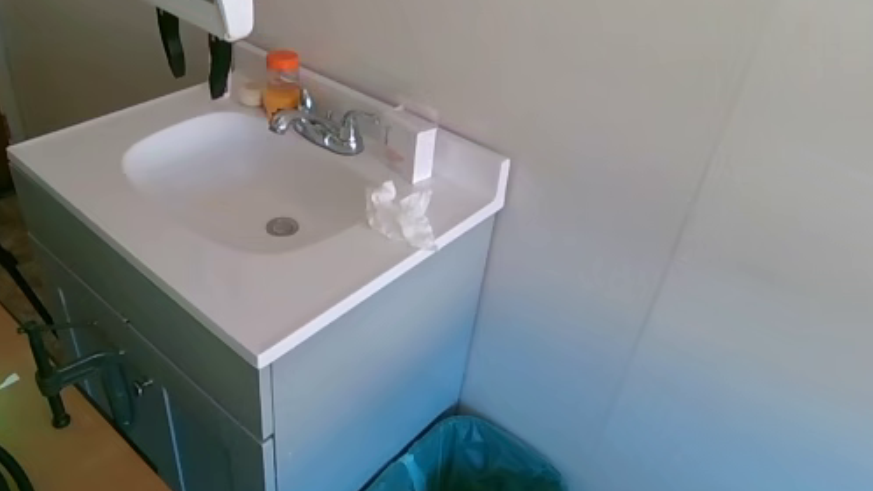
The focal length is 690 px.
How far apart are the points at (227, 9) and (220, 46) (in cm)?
7.3
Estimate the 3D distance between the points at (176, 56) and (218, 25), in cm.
14.5
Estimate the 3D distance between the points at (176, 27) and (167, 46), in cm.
3.0
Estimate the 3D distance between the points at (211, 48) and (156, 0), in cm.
10.6
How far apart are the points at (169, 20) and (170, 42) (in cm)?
3.1
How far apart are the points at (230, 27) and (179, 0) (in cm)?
9.8
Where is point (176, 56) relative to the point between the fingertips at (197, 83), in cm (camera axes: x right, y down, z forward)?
-2.9, -3.6, 0.2
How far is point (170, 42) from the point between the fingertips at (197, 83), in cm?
6.2
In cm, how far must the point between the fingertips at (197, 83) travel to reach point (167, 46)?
6.3
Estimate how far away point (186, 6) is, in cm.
85.2
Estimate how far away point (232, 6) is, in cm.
80.0
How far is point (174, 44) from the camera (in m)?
0.932
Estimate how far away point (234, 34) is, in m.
0.821
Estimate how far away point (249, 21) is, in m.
0.827
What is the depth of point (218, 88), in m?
0.906
